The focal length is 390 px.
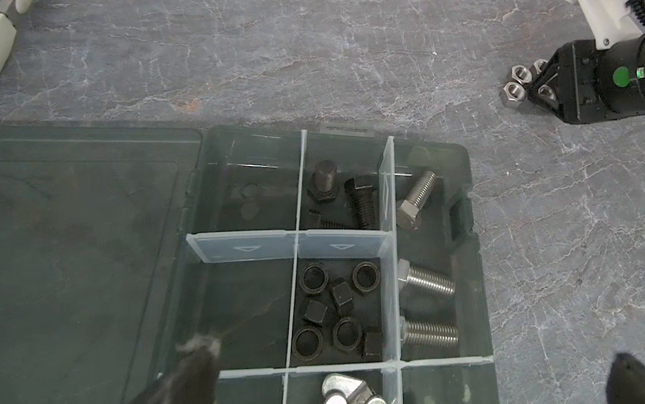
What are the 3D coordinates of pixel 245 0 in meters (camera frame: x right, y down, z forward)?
(-0.076, -0.194, 0.408)

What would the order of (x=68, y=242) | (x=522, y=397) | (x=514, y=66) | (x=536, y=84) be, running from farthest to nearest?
(x=514, y=66), (x=536, y=84), (x=68, y=242), (x=522, y=397)

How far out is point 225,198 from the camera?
0.330 metres

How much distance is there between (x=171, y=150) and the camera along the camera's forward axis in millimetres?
344

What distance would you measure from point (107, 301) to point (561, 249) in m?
0.350

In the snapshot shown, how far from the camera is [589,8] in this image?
28.2cm

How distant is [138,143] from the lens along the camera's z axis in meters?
0.346

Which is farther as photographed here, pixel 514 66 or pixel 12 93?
pixel 514 66

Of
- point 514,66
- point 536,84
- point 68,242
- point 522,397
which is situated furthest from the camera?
point 514,66

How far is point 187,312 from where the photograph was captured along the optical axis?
28.5 centimetres

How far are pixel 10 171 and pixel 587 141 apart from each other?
498 millimetres

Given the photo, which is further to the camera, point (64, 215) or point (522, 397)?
point (64, 215)

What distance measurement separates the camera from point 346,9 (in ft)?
1.355

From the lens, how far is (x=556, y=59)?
0.314 m

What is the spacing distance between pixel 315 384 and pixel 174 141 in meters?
0.205

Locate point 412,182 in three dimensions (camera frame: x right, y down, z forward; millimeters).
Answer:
(81, -16, 337)

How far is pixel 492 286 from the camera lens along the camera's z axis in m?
0.313

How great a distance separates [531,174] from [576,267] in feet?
0.289

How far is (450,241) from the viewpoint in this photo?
306 millimetres

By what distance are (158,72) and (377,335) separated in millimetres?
277

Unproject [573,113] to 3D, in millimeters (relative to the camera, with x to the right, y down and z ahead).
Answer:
(208, -67, 286)

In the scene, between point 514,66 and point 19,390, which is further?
point 514,66

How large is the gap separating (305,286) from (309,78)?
0.184 m
